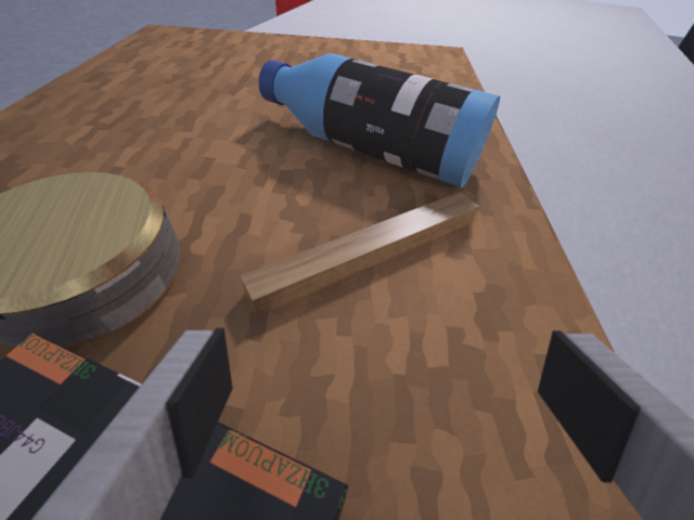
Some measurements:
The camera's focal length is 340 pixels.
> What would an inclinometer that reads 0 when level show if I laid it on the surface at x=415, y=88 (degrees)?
20 degrees
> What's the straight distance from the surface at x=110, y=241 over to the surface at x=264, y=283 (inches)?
2.5 inches
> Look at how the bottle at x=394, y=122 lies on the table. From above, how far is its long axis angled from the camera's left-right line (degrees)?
31 degrees
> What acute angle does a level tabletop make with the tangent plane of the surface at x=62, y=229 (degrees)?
0 degrees
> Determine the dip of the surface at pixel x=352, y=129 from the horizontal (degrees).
87 degrees
